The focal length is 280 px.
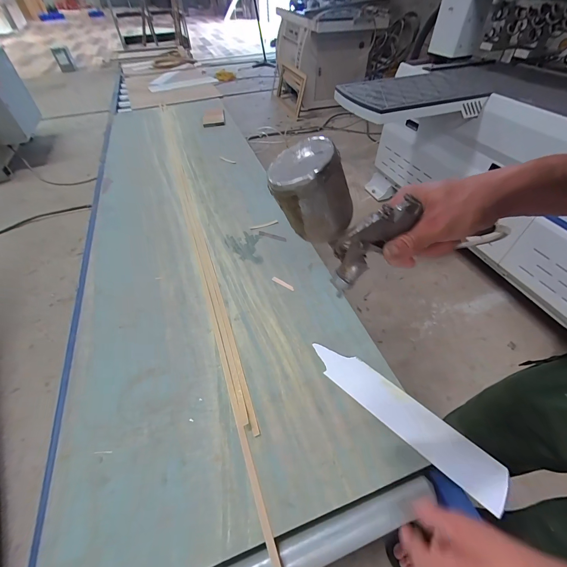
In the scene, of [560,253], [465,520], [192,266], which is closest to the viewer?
[465,520]

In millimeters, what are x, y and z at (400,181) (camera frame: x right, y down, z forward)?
(745, -650, 1764)

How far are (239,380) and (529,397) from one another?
55.3 cm

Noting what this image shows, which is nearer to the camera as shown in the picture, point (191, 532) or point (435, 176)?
point (191, 532)

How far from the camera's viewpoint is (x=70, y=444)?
1.684ft

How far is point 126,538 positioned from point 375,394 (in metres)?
0.48

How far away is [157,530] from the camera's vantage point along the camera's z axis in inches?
17.40

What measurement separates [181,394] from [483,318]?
1.47 metres

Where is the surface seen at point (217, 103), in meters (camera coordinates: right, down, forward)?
(-0.424, -1.163, 1.788)

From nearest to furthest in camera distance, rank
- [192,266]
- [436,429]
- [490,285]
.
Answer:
[436,429] → [192,266] → [490,285]

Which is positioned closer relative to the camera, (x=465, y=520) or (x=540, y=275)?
(x=465, y=520)

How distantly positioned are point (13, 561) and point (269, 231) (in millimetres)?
1282

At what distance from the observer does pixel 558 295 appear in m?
1.19

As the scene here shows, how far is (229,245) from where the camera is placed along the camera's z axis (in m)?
0.89

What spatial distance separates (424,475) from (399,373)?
743 mm

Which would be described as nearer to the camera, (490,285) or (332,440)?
(332,440)

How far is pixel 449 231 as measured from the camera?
0.921 feet

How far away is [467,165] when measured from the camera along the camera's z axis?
1398mm

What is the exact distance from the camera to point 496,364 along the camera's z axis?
1.22 meters

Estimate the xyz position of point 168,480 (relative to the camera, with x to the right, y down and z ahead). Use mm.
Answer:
(-202, 346, 486)

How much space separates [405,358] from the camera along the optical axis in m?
1.23

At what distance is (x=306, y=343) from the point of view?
2.122 ft

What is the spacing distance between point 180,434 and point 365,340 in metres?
0.43
